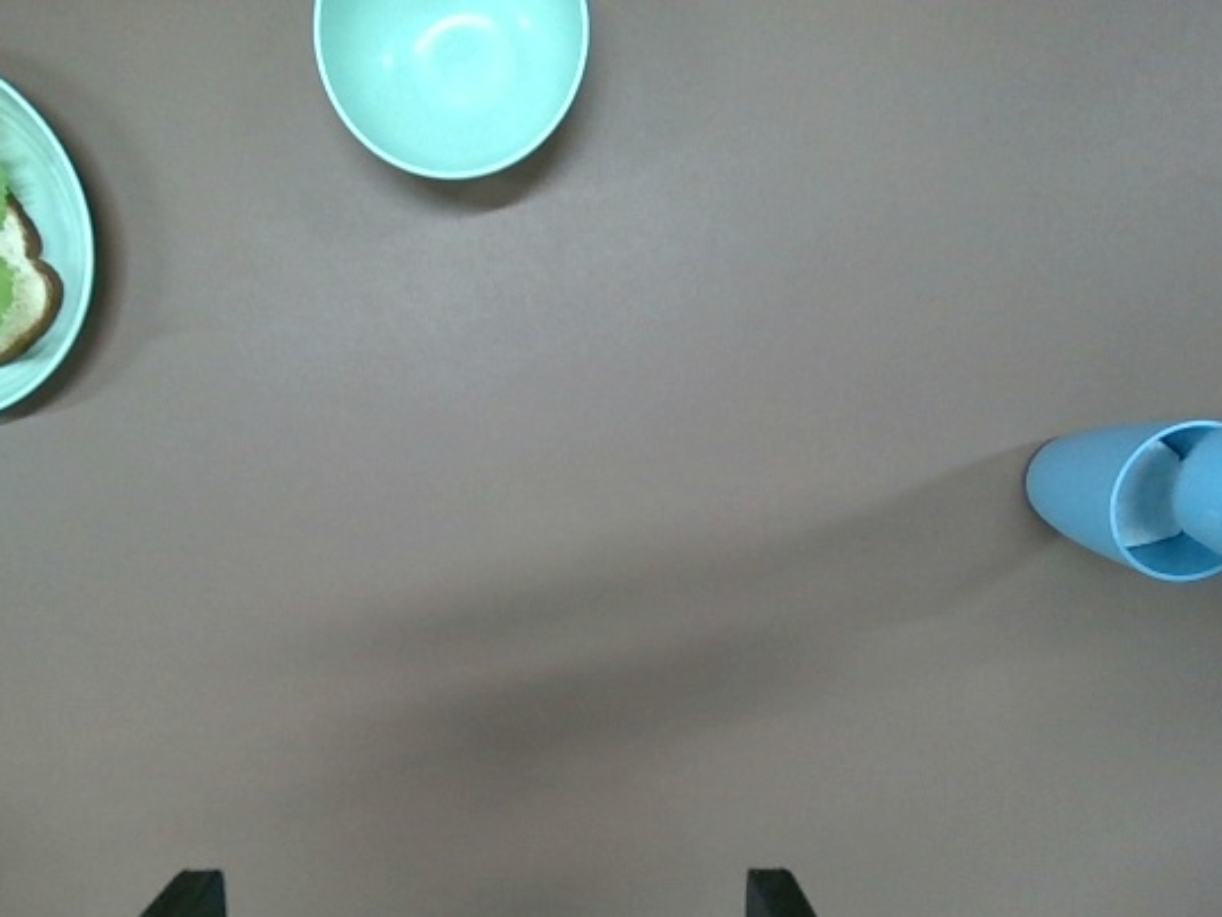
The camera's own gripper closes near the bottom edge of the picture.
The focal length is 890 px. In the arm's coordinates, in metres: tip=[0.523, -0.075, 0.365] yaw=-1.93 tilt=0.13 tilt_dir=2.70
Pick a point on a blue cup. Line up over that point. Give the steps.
Blue cup: at (1100, 483)
Spot straight below the gripper: (533, 524)
Offset right in the image ~ 0.287 m
Offset up in the image ~ 0.032 m
Image right, in the arm's axes = (cos(yaw), sin(yaw)) = (cos(-1.93), sin(-1.93)) = (-0.352, -0.936)
Image up, in the arm's axes = (-sin(yaw), cos(yaw)) = (0.936, -0.352)
Move = offset right * image right + offset up * image up = 0.287 * (-0.352, -0.936) + 0.032 * (0.936, -0.352) = (-0.071, -0.280) m
Goal = tip + move = (0.523, -0.075) + (-0.071, -0.280) = (0.452, -0.355) m
Distance to move = sqrt((-0.071)**2 + (-0.280)**2) = 0.289 m
Lined up before moving (within 0.02 m)? 0.289 >= 0.02, so no
